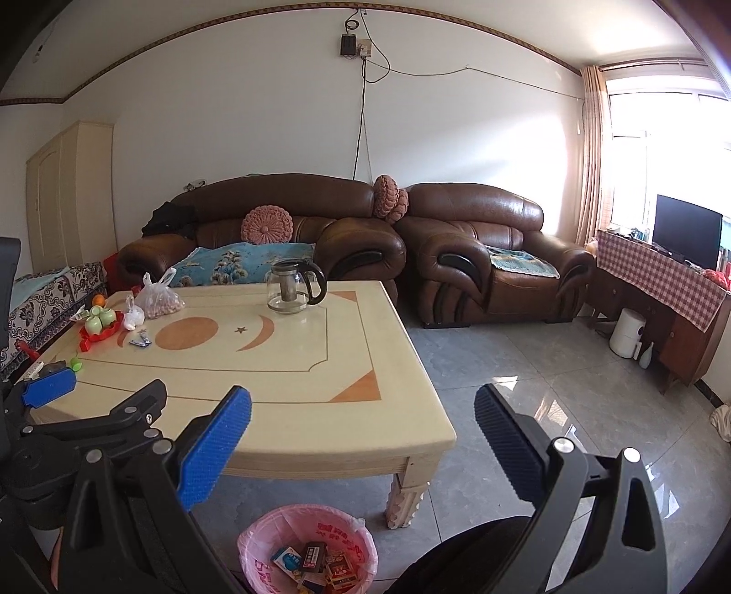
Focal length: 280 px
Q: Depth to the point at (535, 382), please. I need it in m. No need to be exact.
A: about 1.2 metres
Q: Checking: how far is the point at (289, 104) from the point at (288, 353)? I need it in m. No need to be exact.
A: about 2.1 metres
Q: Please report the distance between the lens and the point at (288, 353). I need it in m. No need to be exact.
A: about 0.7 metres
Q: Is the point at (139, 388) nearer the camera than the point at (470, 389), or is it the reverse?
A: the point at (139, 388)
